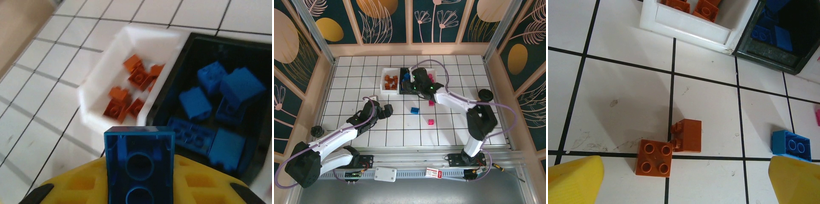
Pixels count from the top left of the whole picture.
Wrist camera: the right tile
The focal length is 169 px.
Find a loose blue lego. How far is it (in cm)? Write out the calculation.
Location: (790, 145)
Endpoints: (770, 140), (810, 148)
Size in the image = √((810 − 770)² + (148 − 140)²) = 41 px
Real size ≈ 5.3 cm
Distance from the camera = focal length × real size / size in the image = 169 × 5.3 / 41 = 21.8 cm
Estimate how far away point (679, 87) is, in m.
0.209
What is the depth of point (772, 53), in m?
0.233
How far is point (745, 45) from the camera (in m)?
0.215
